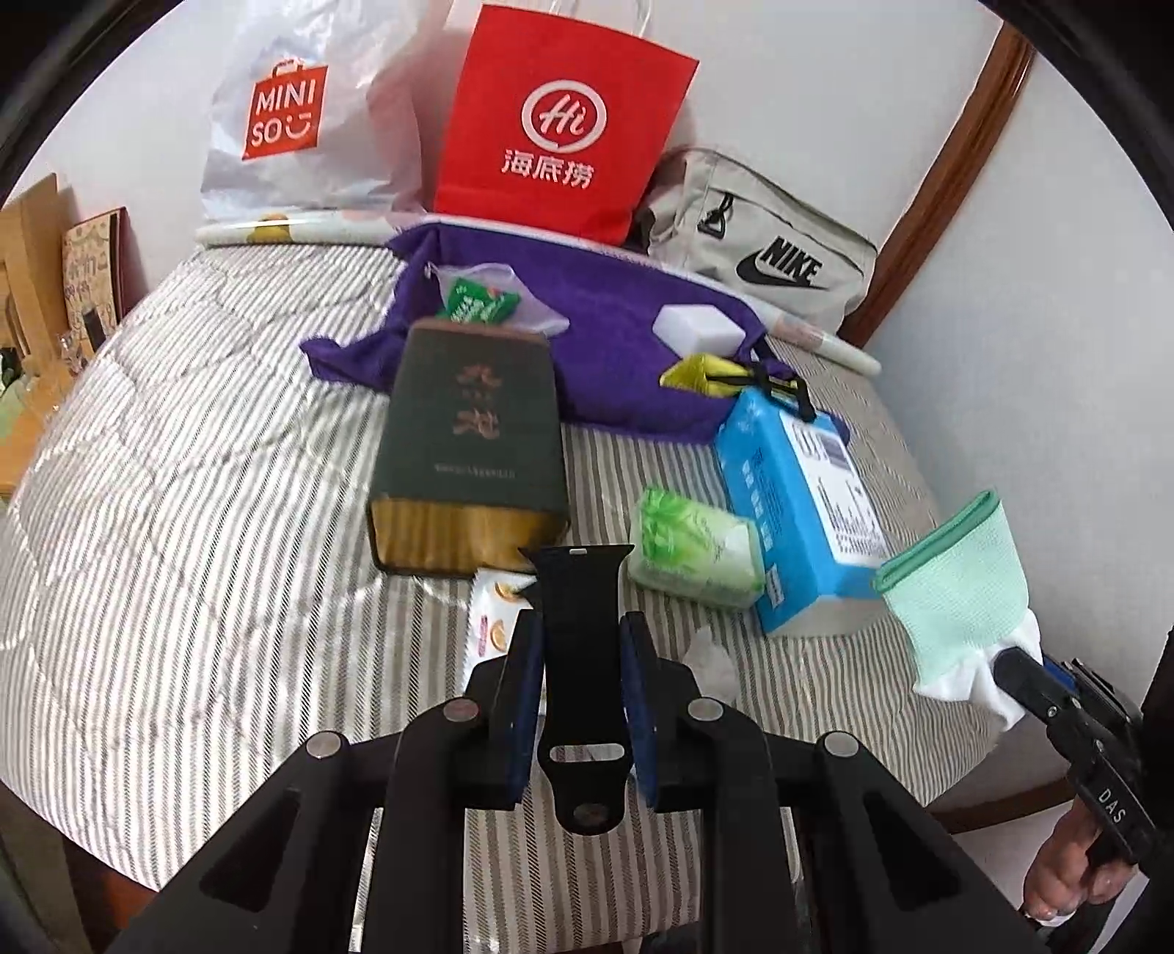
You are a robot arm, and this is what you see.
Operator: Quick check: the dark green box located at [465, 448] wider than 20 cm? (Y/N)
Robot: N
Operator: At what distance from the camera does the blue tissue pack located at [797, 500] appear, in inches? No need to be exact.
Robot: roughly 9 in
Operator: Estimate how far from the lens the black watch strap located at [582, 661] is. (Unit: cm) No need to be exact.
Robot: roughly 12 cm
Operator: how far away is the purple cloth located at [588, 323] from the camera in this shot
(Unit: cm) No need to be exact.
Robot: roughly 36 cm
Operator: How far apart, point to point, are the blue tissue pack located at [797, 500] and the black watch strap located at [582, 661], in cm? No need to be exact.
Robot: roughly 17 cm
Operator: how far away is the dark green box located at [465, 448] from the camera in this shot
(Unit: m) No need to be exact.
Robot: roughly 0.17 m
